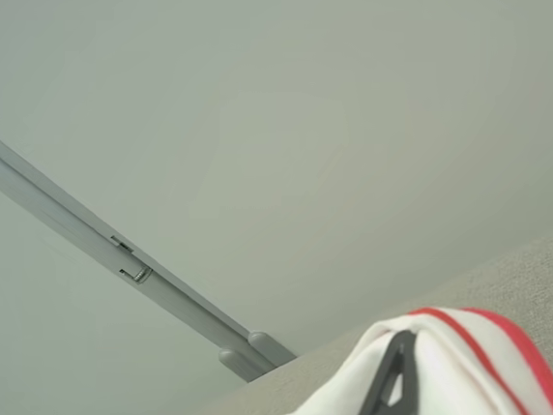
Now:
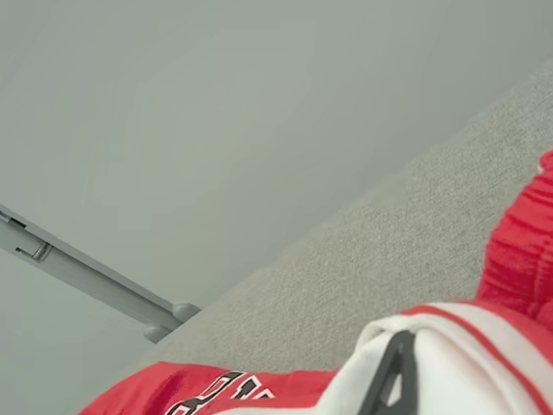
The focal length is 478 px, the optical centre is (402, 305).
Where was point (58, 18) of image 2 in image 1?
[200, 79]
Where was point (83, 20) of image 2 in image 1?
[222, 82]
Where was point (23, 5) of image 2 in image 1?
[172, 65]
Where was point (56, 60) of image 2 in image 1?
[190, 113]
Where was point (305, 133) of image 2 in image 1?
[398, 192]
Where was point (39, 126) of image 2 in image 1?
[162, 167]
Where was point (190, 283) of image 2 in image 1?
[266, 316]
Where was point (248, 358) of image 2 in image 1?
out of view
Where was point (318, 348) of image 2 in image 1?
out of view
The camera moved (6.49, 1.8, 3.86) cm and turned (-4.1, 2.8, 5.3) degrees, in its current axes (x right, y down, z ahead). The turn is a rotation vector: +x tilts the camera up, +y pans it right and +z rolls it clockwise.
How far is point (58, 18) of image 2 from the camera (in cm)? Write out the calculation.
Same point in image 1: (200, 79)
Lens distortion: too large to triangulate
Depth ≈ 45.1 cm
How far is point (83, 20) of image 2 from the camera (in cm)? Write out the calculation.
Same point in image 1: (222, 82)
Lens distortion: too large to triangulate
Depth ≈ 45.5 cm
